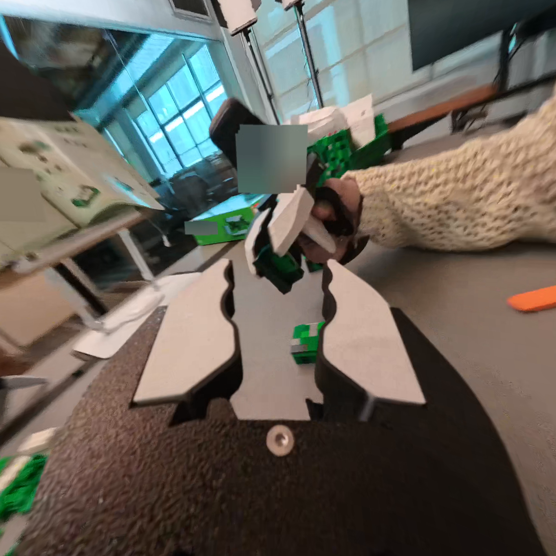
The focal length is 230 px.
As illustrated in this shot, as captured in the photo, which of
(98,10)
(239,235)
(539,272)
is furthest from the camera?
(98,10)

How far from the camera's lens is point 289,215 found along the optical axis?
0.507ft

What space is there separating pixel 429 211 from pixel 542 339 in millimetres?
140

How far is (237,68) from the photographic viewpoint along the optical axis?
11.948 feet

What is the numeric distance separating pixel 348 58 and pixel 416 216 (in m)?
4.423

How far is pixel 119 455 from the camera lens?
50mm

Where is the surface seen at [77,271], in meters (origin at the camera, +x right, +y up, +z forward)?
(-2.665, 0.091, 3.104)

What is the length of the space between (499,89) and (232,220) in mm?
2879

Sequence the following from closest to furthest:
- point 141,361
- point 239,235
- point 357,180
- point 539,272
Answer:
1. point 141,361
2. point 539,272
3. point 357,180
4. point 239,235

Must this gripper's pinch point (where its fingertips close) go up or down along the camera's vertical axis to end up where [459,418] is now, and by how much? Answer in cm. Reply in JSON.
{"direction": "down", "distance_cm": 4.4}

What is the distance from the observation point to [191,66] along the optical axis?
4.232 metres

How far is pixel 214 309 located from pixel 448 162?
266 mm

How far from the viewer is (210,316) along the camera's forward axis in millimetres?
87

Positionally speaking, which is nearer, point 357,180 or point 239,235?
point 357,180

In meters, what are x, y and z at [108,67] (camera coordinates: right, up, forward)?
(-2.742, 3.397, 3.772)

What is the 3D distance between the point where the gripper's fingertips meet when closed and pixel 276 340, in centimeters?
13.1

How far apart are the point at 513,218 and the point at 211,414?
28.8cm

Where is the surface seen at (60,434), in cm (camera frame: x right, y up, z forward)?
(-23.4, -16.8, 25.1)

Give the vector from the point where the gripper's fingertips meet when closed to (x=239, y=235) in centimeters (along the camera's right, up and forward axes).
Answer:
(-9.8, 10.0, 45.2)

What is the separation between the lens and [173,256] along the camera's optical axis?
10.315ft

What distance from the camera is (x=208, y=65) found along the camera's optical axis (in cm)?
408.3

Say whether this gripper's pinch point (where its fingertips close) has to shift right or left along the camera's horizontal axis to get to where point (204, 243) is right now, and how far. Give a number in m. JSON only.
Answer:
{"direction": "left", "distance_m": 0.223}

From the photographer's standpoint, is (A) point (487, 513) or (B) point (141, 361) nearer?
(A) point (487, 513)

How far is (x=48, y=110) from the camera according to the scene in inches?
15.94

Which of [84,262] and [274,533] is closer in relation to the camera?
[274,533]

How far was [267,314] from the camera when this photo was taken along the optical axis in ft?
0.965

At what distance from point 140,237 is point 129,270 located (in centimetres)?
93.4
